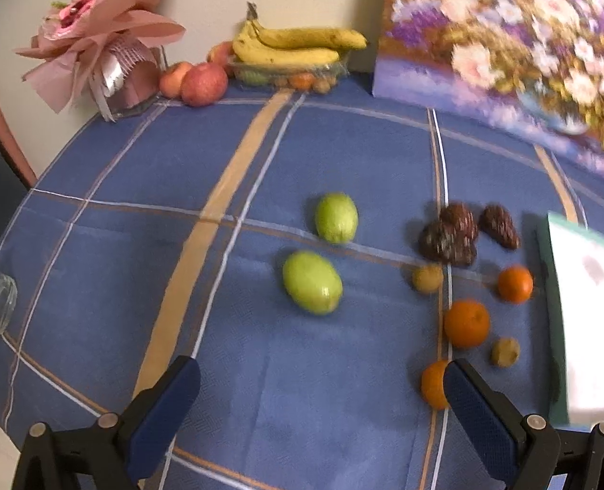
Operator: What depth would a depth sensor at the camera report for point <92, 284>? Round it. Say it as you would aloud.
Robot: twenty-five centimetres
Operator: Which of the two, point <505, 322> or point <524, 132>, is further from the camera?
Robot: point <524, 132>
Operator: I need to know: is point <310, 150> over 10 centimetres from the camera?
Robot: yes
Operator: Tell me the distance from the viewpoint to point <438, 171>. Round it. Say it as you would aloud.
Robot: thirty-one centimetres
